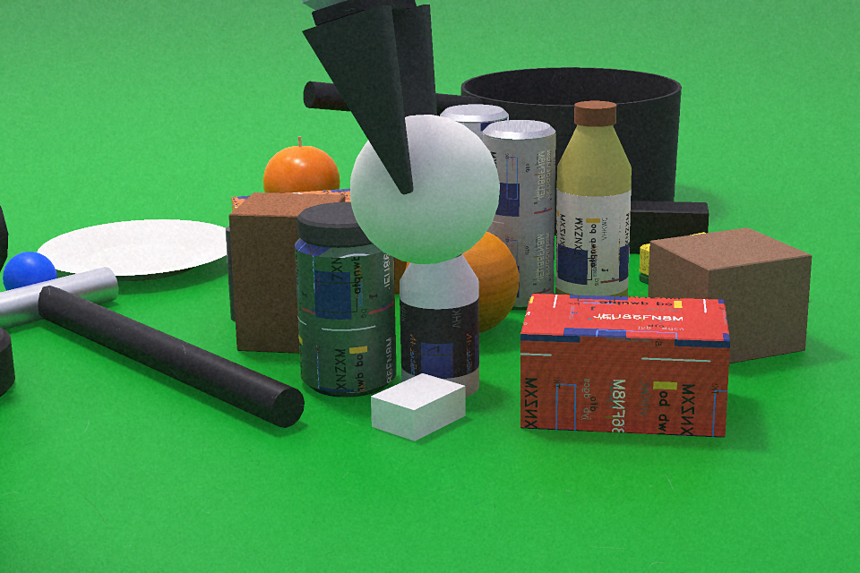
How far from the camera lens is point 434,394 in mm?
851

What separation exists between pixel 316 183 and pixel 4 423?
1.553ft

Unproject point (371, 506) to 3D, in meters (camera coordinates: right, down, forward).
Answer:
(-0.031, 0.117, 0.756)

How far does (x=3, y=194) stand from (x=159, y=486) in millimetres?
718

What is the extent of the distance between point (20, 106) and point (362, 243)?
3.698 feet

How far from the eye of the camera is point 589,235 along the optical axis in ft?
3.357

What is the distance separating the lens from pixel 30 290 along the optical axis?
3.404ft

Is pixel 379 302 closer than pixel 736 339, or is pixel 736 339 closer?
pixel 379 302

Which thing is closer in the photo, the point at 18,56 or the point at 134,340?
the point at 134,340

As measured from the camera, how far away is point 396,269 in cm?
109.0

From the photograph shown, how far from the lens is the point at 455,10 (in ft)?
9.019

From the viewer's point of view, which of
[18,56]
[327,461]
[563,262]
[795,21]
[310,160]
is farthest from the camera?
[795,21]

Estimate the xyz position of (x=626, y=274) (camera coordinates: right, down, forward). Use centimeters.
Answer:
(14.5, -0.9, 104.8)

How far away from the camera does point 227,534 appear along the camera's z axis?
72.9 centimetres

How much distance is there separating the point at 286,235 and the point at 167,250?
285 millimetres

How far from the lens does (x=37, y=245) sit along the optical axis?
1.239 m

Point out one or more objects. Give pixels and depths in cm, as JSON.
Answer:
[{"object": "block", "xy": [417, 406], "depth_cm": 83.4}, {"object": "bottle", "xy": [441, 322], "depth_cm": 87.6}]

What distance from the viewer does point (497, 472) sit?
794 mm
